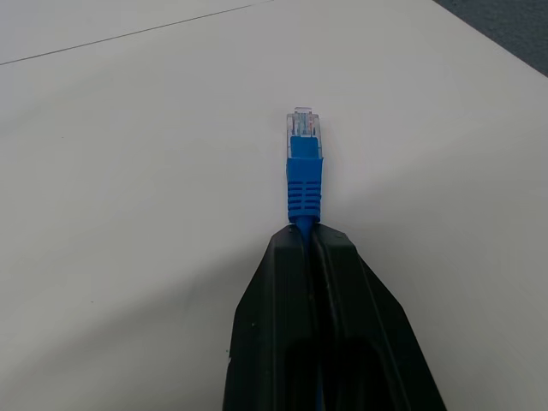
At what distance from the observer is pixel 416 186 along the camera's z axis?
112 mm

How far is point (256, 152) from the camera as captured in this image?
0.118m

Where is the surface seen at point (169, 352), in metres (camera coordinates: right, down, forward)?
(-0.025, 0.036, 0.083)

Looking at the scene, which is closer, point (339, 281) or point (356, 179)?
point (339, 281)

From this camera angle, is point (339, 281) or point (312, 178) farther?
point (312, 178)

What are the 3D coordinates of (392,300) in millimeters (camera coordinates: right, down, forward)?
(24, 19, 65)

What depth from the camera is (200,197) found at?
10.8cm

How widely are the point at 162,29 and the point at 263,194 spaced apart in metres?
0.107

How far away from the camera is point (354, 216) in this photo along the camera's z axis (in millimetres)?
106

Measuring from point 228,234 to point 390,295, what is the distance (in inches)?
2.01

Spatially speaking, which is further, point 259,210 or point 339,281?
point 259,210

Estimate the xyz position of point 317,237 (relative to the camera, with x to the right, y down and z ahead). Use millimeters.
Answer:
(11, 8, 80)

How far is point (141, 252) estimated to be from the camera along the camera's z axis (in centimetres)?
9.8

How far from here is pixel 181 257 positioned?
9.7 centimetres

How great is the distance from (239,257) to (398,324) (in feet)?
0.160

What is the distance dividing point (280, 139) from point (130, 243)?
0.199 feet

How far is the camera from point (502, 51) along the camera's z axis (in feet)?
0.504

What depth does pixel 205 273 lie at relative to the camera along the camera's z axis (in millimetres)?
94

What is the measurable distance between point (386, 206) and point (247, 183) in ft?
0.149

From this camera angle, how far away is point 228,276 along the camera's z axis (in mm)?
94
